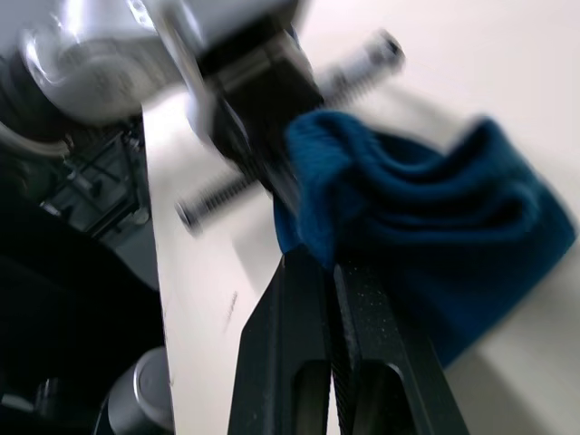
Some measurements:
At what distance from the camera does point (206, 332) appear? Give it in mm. Roughly 174 mm.
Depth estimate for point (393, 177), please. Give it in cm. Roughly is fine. I'd say 8 cm.
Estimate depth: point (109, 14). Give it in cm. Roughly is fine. Around 17 cm.
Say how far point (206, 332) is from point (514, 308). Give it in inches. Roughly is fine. It's about 5 in.
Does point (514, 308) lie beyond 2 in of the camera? Yes
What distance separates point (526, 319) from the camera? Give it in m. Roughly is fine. Depth: 0.10 m.
